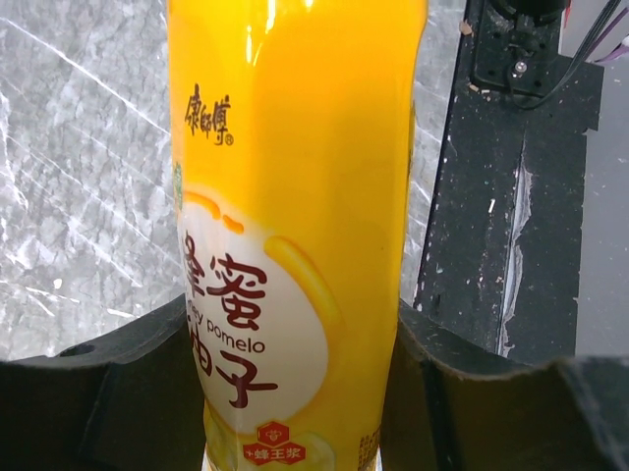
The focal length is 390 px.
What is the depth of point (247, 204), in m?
0.062
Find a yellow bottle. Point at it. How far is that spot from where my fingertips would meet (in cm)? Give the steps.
Where the fingertips would meet: at (297, 283), depth ≈ 14.9 cm
Yellow bottle: at (291, 97), depth ≈ 5.6 cm
Ahead = object depth − fingertip depth = 5.6 − 14.9 = -9.3 cm
Right of the fingertips ≈ 0.3 cm
Down from the fingertips ≈ -3.8 cm
Total distance = √(ahead² + right² + down²) = √((-9.3)² + 0.3² + (-3.8)²) = 10.1 cm
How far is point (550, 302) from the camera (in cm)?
28.1
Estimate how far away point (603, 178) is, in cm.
30.9
